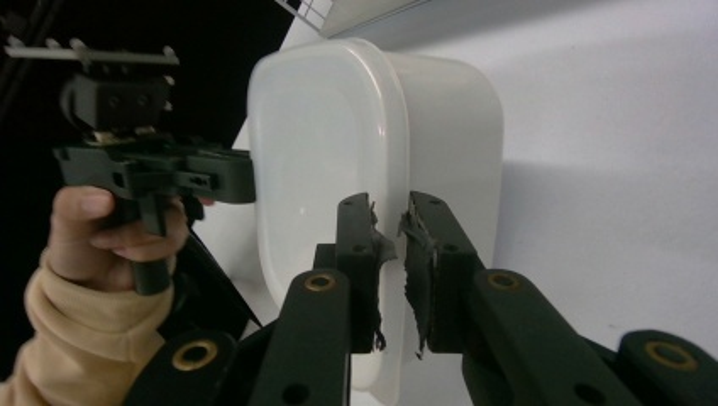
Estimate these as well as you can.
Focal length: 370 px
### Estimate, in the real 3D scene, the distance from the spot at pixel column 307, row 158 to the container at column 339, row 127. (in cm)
3.7 centimetres.

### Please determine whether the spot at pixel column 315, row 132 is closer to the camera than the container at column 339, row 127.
No.

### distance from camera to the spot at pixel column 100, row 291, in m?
0.269 metres.

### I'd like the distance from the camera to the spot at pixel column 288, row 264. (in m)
0.203 metres.

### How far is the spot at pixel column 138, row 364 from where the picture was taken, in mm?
290 millimetres.

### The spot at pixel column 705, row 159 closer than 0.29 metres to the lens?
Yes.

